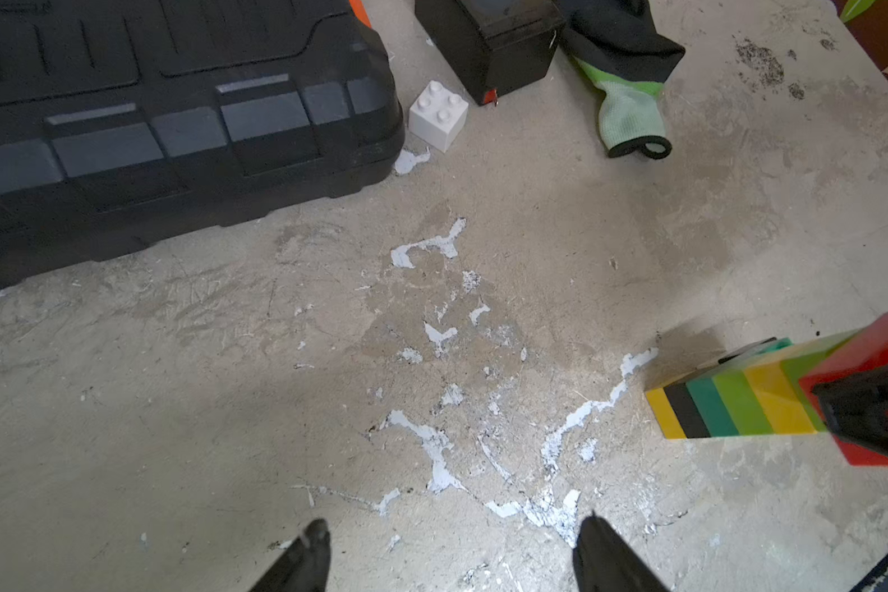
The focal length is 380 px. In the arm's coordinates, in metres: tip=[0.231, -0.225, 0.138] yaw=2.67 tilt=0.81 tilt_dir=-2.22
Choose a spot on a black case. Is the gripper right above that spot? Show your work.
Black case: pixel (128, 121)
Where the gripper would land: (422, 498)
Error right in the picture ≈ -0.138 m
Error up in the picture ≈ 0.148 m
Picture right, in the arm's axes = (cos(yaw), sin(yaw)) = (cos(2.67), sin(2.67)) = (-0.891, 0.454)
Picture up, in the arm's axes = (-sin(yaw), cos(yaw)) = (-0.454, -0.891)
Move = error right × picture right + error up × picture up = -0.138 × (-0.891, 0.454) + 0.148 × (-0.454, -0.891) = (0.056, -0.195) m
New position = tip + move = (0.231, -0.225) + (0.056, -0.195) = (0.287, -0.420) m
Length of the move = √(0.056² + (-0.195)²) = 0.203 m
Lined up (within 0.02 m)? 0.203 ≥ 0.02, so no
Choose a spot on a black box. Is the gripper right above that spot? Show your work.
Black box: pixel (494, 35)
Where the gripper would land: (422, 498)
Error right in the picture ≈ 0.036 m
Error up in the picture ≈ 0.279 m
Picture right, in the arm's axes = (cos(yaw), sin(yaw)) = (cos(2.67), sin(2.67)) = (-0.891, 0.454)
Picture up, in the arm's axes = (-sin(yaw), cos(yaw)) = (-0.454, -0.891)
Move = error right × picture right + error up × picture up = 0.036 × (-0.891, 0.454) + 0.279 × (-0.454, -0.891) = (-0.159, -0.232) m
New position = tip + move = (0.231, -0.225) + (-0.159, -0.232) = (0.072, -0.457) m
Length of the move = √((-0.159)² + (-0.232)²) = 0.281 m
Lined up (within 0.02 m)? 0.281 ≥ 0.02, so no
